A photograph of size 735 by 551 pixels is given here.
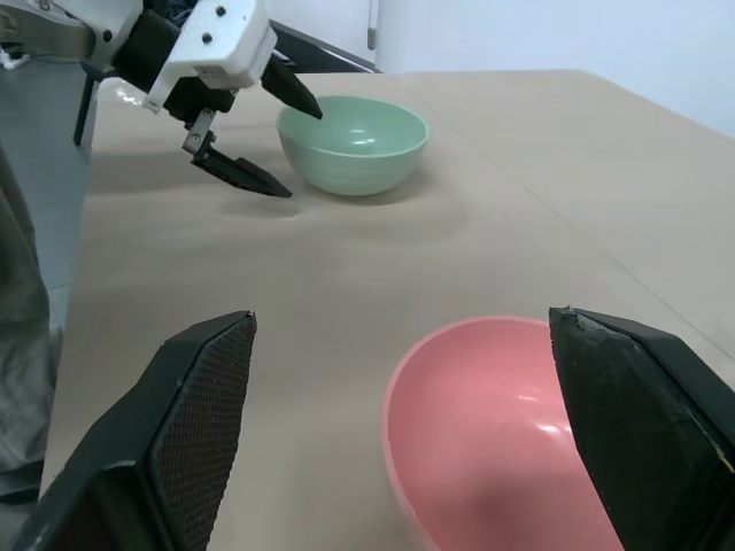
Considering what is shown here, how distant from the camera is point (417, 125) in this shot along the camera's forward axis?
417mm

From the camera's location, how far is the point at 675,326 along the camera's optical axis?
306mm

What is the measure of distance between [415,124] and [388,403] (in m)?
0.309

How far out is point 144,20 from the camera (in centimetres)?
26.9

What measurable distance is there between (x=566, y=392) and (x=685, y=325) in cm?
28.1

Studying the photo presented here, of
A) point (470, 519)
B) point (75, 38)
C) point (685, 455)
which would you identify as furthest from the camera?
point (75, 38)

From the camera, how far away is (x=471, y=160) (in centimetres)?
46.6

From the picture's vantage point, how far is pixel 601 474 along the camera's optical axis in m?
0.079

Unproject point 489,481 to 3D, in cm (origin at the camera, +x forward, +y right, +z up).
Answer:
(20.5, 5.8, -9.4)

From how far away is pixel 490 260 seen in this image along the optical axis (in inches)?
13.45

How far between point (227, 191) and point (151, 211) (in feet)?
0.201

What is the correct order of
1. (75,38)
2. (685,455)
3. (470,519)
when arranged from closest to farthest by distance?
(685,455) < (470,519) < (75,38)

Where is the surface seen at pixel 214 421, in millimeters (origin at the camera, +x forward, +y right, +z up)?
(76, -25, -25)

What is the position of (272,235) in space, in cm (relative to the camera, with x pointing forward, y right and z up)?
(33.4, -6.5, 2.9)

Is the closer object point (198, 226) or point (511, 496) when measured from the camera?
point (511, 496)

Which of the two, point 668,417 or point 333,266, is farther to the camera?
point 333,266

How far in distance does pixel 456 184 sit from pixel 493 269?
0.122 m

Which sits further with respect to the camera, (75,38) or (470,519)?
(75,38)

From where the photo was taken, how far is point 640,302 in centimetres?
32.0

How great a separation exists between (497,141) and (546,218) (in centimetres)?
15.5

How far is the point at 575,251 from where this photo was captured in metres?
0.361

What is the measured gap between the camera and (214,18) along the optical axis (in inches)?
9.86
